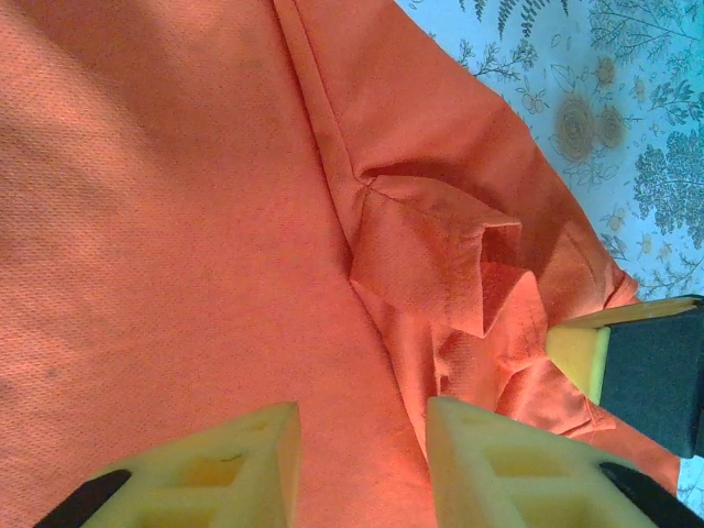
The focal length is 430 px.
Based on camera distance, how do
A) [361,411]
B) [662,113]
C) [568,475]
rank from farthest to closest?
[662,113] → [361,411] → [568,475]

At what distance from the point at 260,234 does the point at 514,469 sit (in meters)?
0.135

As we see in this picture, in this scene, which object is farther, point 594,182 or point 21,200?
point 594,182

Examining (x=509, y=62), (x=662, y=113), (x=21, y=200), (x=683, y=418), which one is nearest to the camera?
(x=21, y=200)

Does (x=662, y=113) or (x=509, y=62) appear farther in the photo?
(x=662, y=113)

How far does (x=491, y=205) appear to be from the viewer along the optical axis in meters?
0.233

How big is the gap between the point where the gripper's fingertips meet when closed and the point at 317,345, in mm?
103

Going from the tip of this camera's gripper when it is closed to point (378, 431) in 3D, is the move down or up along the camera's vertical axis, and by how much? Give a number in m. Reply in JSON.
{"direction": "down", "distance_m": 0.049}

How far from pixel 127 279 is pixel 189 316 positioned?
0.086ft

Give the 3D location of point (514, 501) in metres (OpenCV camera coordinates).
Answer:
(0.021, 0.032, 0.057)

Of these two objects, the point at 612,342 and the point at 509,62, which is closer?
the point at 612,342

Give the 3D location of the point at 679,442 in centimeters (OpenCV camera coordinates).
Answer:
(12.7, 7.0, 16.6)

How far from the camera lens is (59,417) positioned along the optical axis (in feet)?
0.481

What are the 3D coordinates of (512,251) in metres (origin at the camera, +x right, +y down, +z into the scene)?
(0.077, -0.007, 0.211)

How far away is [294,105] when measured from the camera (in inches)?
7.27

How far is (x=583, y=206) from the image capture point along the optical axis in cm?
28.9

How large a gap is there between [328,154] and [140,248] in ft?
0.279

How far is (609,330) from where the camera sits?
17.8 cm

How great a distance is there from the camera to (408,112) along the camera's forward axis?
0.202 meters

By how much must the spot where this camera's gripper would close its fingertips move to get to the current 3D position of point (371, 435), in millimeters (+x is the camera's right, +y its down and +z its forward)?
(6, 50, 117)

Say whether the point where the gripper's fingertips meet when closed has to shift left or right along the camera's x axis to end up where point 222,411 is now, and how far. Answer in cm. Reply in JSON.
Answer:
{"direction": "left", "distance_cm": 5.6}

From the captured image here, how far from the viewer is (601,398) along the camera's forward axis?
18.1cm

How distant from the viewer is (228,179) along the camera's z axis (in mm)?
172

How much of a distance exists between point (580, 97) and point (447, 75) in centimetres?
12.7

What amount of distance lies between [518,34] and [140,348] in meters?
0.262

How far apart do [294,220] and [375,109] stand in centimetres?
6.2

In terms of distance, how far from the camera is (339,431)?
20.2 cm
